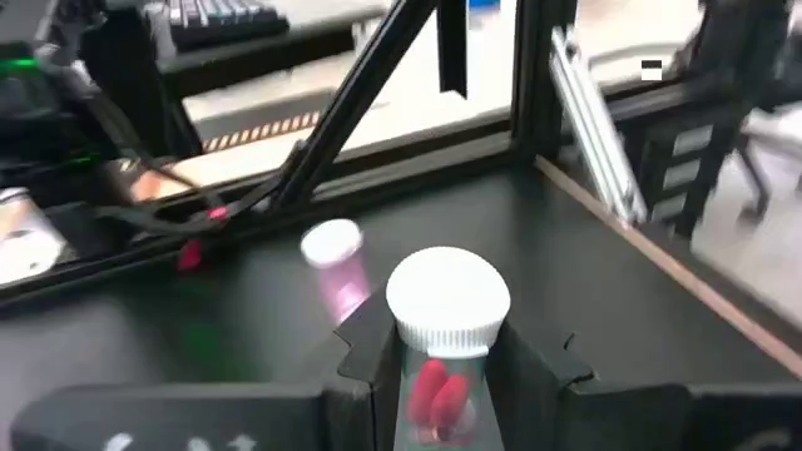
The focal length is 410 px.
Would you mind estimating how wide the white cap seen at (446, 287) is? 26 millimetres
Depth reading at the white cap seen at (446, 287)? 88 millimetres
